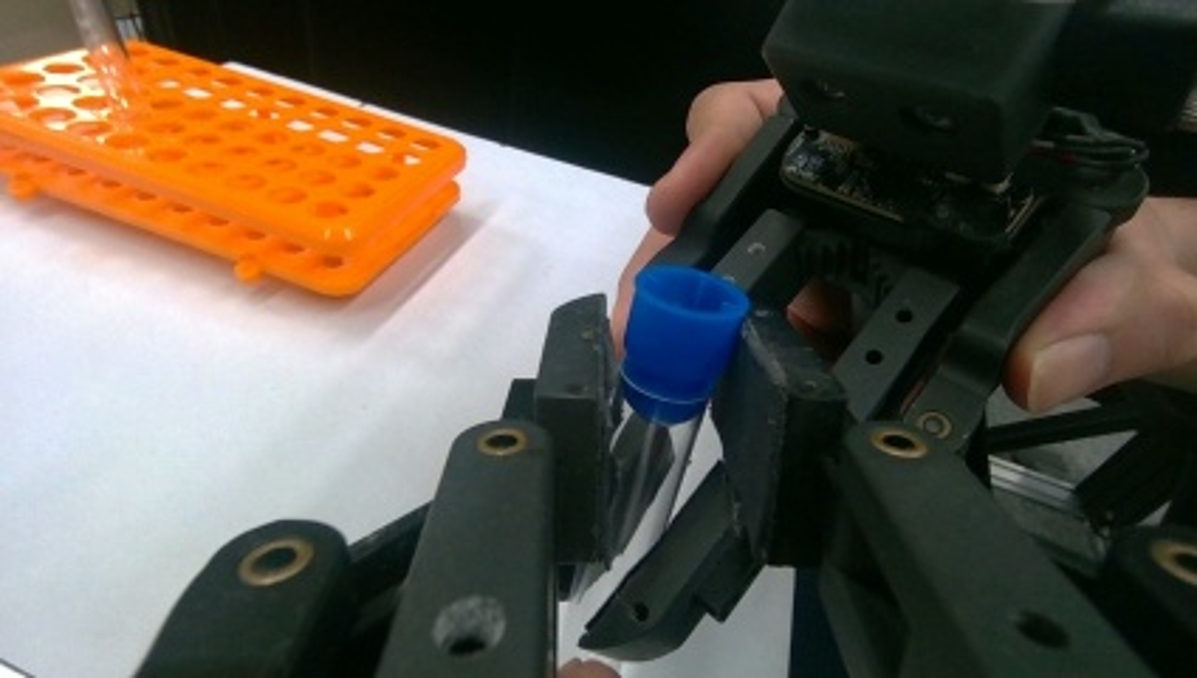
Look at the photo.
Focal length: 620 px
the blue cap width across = 15 millimeters
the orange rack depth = 299 millimeters
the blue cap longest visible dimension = 24 millimeters
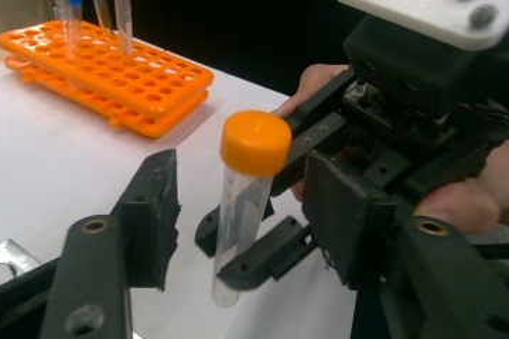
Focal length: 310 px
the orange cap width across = 20 millimeters
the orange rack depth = 327 millimeters
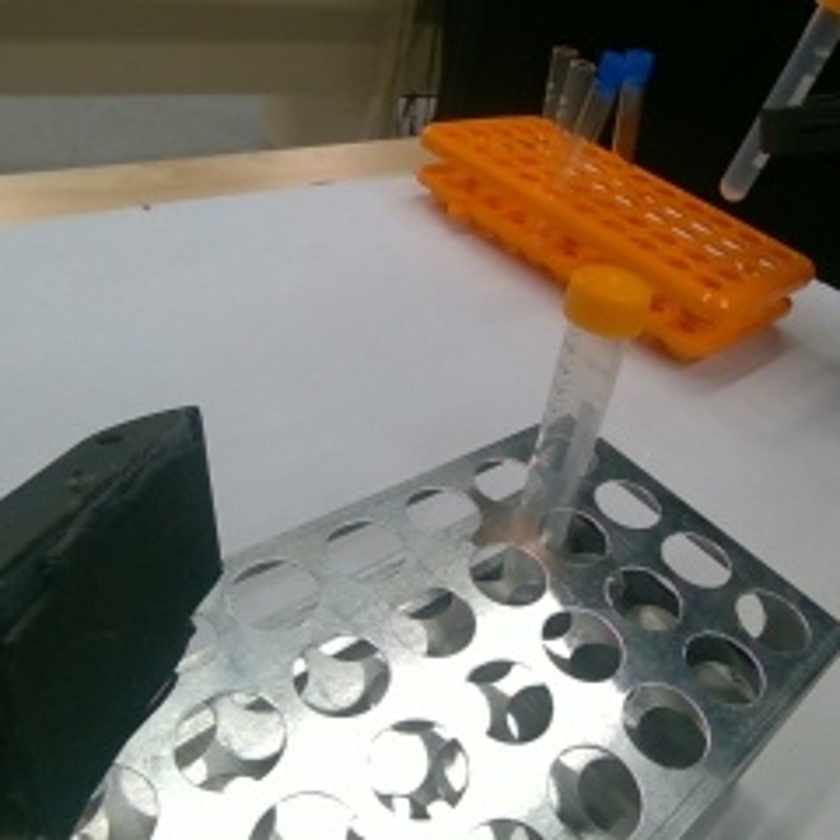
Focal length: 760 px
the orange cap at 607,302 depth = 183 millimeters
